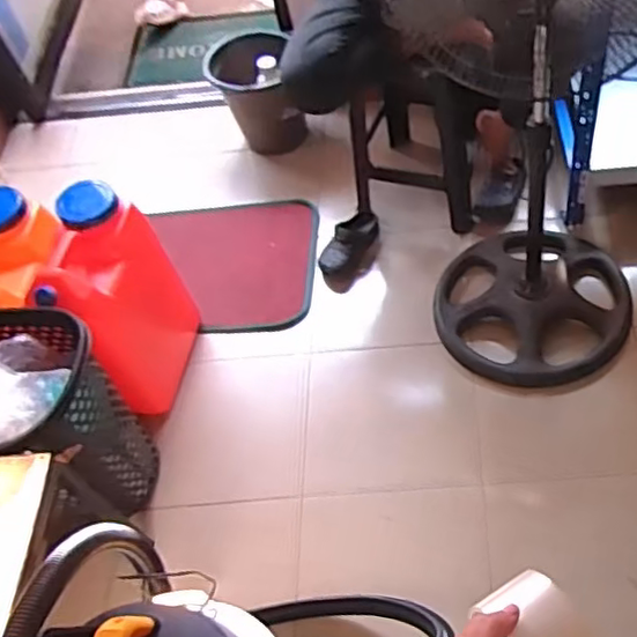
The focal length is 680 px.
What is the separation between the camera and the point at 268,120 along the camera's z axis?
2.177 meters

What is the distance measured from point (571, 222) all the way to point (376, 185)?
20.86 inches

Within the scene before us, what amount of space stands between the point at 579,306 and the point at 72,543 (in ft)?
3.935

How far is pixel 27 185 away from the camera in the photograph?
7.515ft

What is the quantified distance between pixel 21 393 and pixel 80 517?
27.4cm

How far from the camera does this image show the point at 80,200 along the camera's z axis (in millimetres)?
1555

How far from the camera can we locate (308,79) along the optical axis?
162.4cm

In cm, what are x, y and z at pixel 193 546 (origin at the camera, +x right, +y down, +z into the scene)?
(-26.7, 50.7, 150.0)

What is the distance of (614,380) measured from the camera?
58.44 inches

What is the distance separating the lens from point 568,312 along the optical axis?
5.200 feet

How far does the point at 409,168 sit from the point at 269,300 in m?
0.629

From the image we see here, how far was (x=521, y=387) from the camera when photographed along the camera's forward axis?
1.526 metres

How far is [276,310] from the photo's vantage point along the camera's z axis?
73.64 inches

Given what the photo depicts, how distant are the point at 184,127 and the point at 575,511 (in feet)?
5.552

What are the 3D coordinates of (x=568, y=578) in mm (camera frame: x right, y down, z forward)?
(507, 526, 1248)

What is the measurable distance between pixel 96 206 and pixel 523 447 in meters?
1.007

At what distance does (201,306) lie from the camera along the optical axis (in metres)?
1.861

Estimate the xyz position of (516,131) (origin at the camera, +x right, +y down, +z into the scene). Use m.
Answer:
(0.523, -0.463, 1.833)
